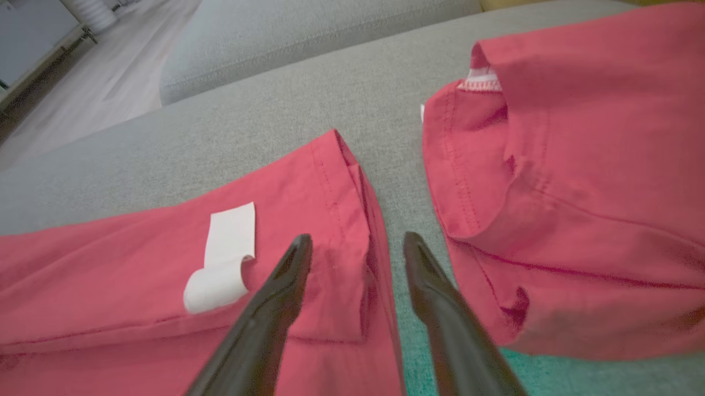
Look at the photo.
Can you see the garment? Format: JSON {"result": true}
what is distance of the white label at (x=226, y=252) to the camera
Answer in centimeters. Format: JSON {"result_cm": 12.9}
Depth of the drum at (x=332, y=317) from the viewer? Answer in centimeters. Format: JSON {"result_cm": null}
